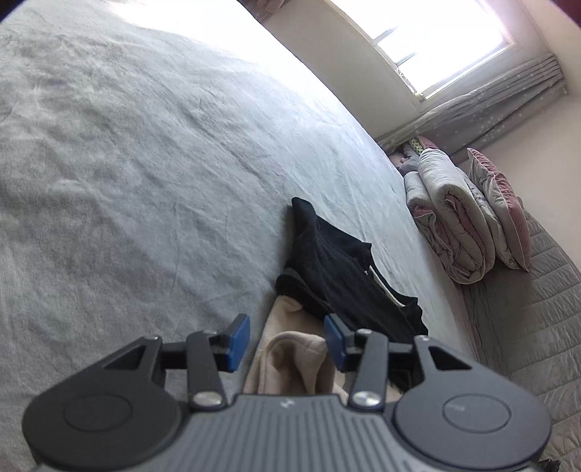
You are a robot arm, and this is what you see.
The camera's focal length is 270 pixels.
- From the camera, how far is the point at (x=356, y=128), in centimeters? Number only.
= 108.7
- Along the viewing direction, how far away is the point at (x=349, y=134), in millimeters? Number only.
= 853
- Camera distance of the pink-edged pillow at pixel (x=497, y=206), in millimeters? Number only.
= 898
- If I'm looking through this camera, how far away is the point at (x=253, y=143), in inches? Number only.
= 13.0
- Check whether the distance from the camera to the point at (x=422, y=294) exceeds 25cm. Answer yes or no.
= yes
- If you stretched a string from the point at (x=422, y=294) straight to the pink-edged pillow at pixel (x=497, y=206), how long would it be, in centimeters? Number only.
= 72.4
